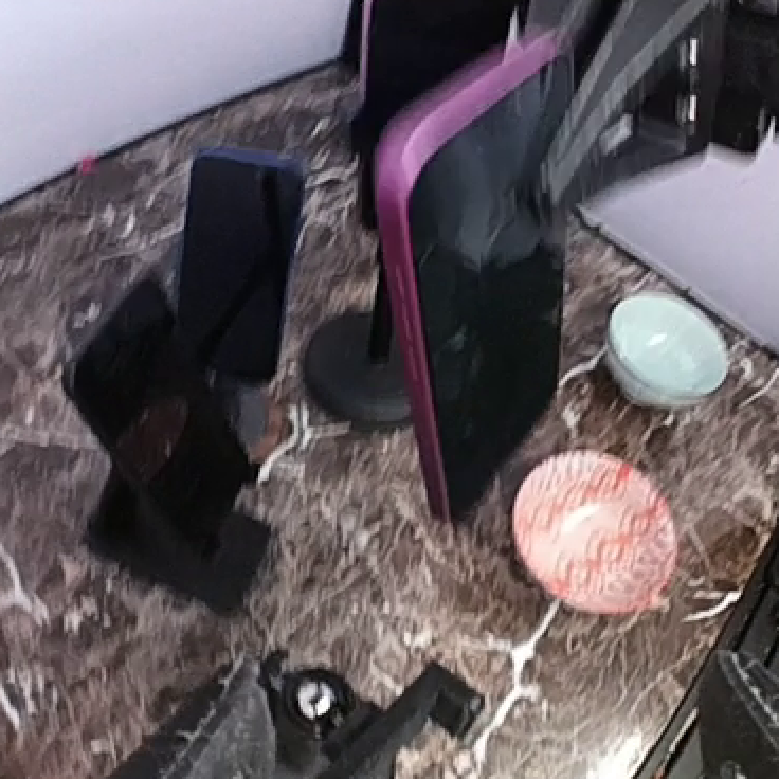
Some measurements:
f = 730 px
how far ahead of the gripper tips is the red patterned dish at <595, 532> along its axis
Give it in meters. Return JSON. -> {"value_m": 0.34}
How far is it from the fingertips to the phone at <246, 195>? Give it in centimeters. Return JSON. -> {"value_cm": 37}
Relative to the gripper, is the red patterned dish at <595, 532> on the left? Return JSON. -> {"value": false}
